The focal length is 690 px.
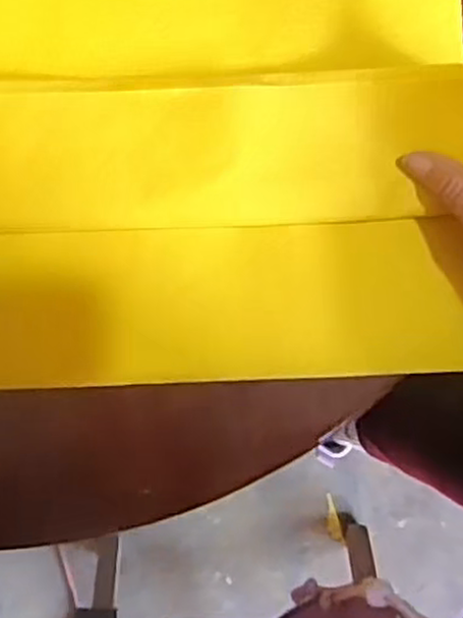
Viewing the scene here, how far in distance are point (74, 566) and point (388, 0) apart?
76.8 cm

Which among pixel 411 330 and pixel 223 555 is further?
pixel 223 555

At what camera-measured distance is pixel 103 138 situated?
36.2 cm

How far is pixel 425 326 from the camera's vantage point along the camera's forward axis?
403mm

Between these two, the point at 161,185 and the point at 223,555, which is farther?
the point at 223,555

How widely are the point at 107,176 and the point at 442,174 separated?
6.89 inches

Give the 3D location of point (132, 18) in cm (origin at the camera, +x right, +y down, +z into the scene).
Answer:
(-5.4, -16.2, 35.9)

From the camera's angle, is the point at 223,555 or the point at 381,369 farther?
the point at 223,555

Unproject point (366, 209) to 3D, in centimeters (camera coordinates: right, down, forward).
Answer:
(7.3, -5.6, 38.6)

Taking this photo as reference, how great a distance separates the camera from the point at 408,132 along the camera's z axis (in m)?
0.370

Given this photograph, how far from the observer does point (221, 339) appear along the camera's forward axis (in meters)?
0.393

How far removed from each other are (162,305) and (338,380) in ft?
0.343

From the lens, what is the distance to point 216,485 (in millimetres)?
404

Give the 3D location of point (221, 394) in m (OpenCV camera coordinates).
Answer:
(-0.007, 0.044, 0.398)

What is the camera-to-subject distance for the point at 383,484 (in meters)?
0.955

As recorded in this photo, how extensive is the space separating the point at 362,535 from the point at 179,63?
0.717m

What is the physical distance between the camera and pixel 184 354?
390 millimetres

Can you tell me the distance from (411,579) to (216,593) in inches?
9.36

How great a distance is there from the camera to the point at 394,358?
404mm

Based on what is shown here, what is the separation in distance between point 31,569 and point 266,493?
12.30 inches

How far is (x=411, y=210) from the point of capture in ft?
1.259
